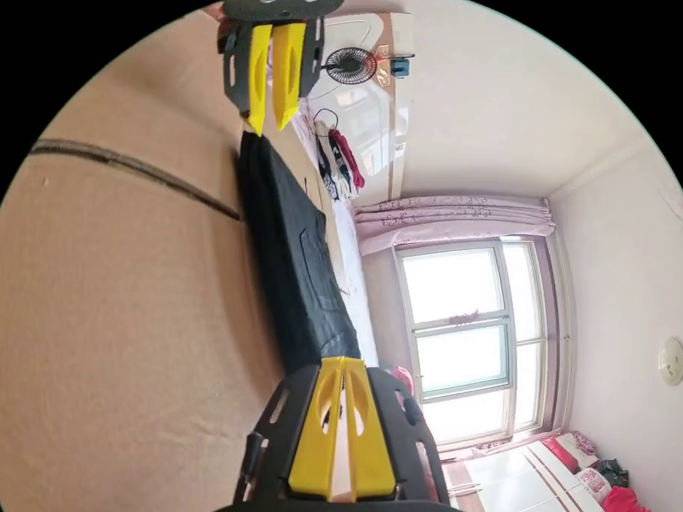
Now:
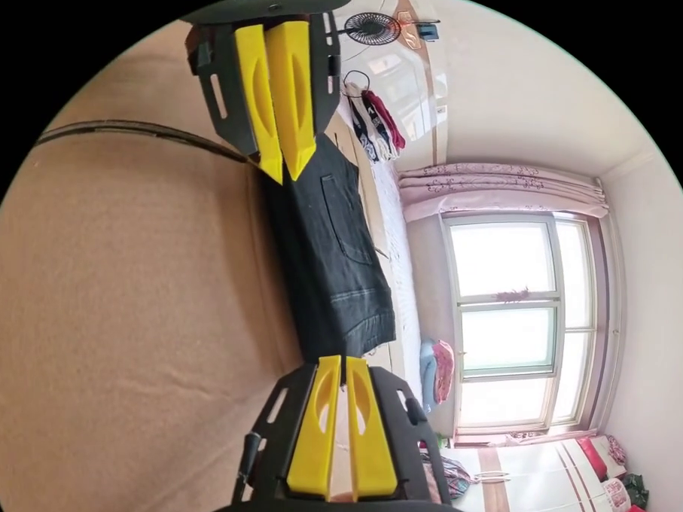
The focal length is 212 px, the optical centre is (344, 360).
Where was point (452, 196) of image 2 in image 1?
[405, 229]
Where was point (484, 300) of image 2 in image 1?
[437, 324]
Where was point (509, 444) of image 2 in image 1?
[476, 456]
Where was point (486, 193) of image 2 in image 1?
[436, 225]
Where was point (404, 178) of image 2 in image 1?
[360, 213]
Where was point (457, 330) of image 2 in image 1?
[413, 356]
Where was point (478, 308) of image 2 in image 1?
[432, 332]
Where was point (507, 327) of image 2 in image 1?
[461, 348]
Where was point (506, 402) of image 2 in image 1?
[467, 417]
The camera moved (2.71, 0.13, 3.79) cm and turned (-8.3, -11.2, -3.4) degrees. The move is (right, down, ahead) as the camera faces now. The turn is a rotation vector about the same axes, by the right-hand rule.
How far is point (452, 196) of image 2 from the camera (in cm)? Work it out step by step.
Same point in image 1: (405, 229)
Lens distortion: too large to triangulate
Depth ≈ 152.1 cm
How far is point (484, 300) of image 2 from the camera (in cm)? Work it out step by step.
Same point in image 1: (437, 324)
Lens distortion: too large to triangulate
Depth ≈ 203.6 cm
